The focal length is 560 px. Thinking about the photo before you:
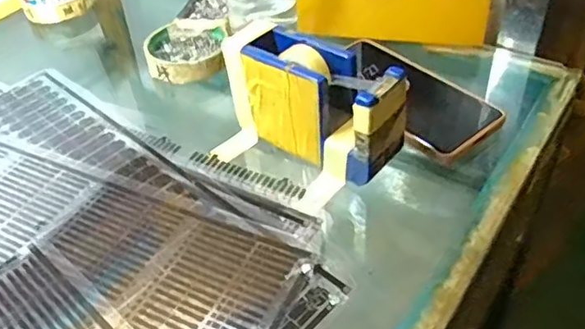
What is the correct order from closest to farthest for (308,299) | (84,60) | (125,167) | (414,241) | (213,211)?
(308,299) → (213,211) → (125,167) → (414,241) → (84,60)

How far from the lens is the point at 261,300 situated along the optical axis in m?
0.344

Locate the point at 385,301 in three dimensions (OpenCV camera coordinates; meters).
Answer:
(0.087, 0.129, 0.526)

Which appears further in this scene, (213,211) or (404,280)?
(404,280)

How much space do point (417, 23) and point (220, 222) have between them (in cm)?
29.0

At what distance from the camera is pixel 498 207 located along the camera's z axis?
0.395 m

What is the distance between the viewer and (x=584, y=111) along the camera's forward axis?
0.944 m

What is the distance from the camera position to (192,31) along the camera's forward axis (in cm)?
58.1

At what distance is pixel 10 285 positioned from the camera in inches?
14.35

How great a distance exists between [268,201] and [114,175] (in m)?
0.129

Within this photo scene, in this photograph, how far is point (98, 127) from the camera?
48.6cm

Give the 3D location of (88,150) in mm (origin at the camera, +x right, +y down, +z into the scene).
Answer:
(-170, -12, 462)

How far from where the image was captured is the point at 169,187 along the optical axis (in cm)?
42.4

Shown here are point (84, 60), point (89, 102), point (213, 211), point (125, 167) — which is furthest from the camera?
point (84, 60)

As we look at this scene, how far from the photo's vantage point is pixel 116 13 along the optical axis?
33.80 inches

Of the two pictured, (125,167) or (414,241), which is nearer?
(125,167)

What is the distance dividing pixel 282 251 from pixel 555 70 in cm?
31.5

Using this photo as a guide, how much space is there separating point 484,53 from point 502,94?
45 millimetres

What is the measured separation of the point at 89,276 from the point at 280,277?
127mm

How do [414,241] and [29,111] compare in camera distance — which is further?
[414,241]

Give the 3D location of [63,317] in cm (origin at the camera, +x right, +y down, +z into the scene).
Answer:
(-14.2, 9.5, 34.3)

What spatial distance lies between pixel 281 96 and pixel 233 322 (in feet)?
0.543

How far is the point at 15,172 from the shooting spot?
0.452 m
